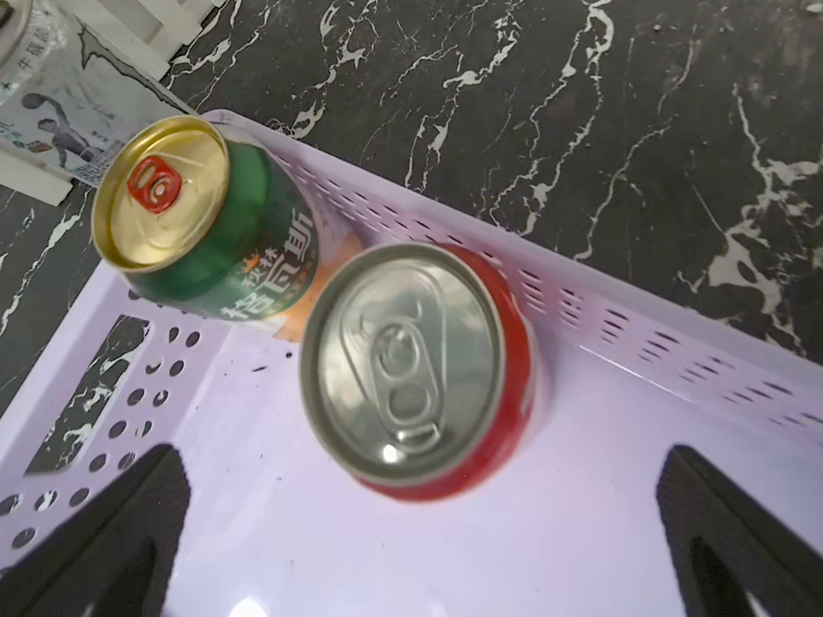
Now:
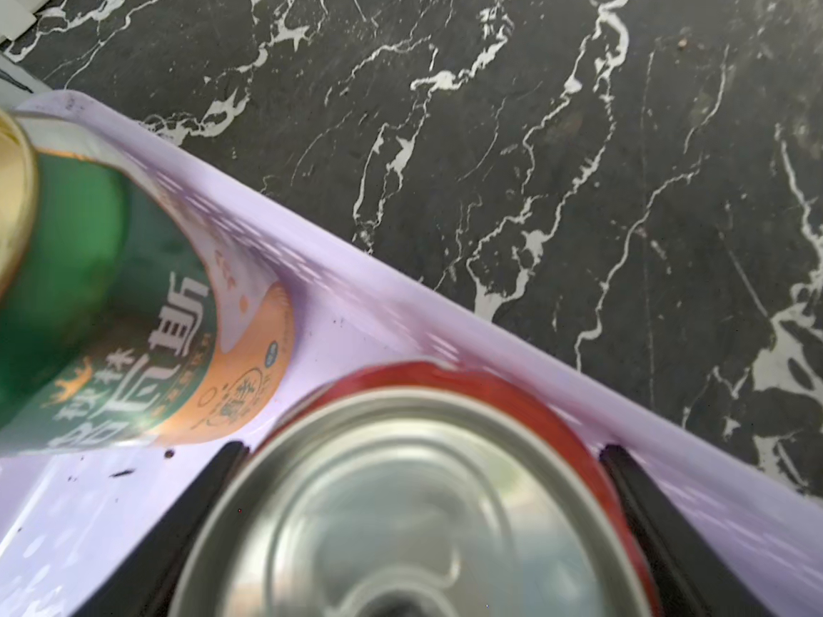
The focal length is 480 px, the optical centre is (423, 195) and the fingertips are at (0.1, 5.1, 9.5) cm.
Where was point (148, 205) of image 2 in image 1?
[279, 172]
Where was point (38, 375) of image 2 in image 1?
[227, 264]
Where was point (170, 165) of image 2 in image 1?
[288, 150]
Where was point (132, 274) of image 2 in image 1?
[273, 210]
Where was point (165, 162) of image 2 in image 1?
[284, 148]
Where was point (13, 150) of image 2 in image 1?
[214, 142]
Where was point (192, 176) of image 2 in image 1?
[301, 155]
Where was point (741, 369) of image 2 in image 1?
[699, 272]
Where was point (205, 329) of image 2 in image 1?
[312, 247]
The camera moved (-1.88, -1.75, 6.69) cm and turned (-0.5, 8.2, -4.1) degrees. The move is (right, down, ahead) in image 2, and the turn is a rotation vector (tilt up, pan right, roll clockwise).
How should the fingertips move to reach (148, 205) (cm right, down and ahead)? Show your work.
Match in image 1: (279, 172)
Lens distortion: small
Without the rotation = (279, 172) rotated by (0.5, -8.2, 4.1) degrees = (202, 153)
Disparity in x = 202 - 148 = 54 px
Pixels from centre = 202 - 423 = -221 px
Depth = (focal length * move right - pixels from centre * move ahead) / disparity = (480 * (-1.88) - (-221) * 6.69) / 54 = (-902.4 - (-1478.49)) / 54 = 576.09 / 54 = 10.7 cm
Right of the camera = (x - centre x) * depth / focal length = (148 - 423) * 10.7 / 480 = -6.1 cm
Down from the camera = (y - centre y) * depth / focal length = (205 - 195) * 10.7 / 480 = 0.2 cm
From the fingertips = (right, down, depth) - fingertips = (-6.1, 0.2, 10.7) - (0.1, 5.1, 9.5) = (-6.2, -4.9, 1.2) cm
Would closing now pinch that exact spot? no
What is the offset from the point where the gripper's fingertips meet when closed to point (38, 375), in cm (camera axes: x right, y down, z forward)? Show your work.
Match in image 1: (227, 264)
Lens distortion: small
Without the rotation = (227, 264) rotated by (0.5, -8.2, 4.1) degrees = (137, 247)
Disparity in y = 247 - 375 = -128 px
Pixels from centre = 247 - 195 = 52 px
Depth = (focal length * move down - pixels from centre * move ahead) / disparity = (480 * (-1.75) - 52 * 6.69) / (-128) = (-840 - 347.88) / (-128) = -1187.88 / (-128) = 9.3 cm
Right of the camera: about -7.5 cm
Down from the camera: about 3.3 cm
From the fingertips = (right, down, depth) - fingertips = (-7.5, 3.3, 9.3) - (0.1, 5.1, 9.5) = (-7.6, -1.8, -0.2) cm
Would closing now pinch that exact spot? no
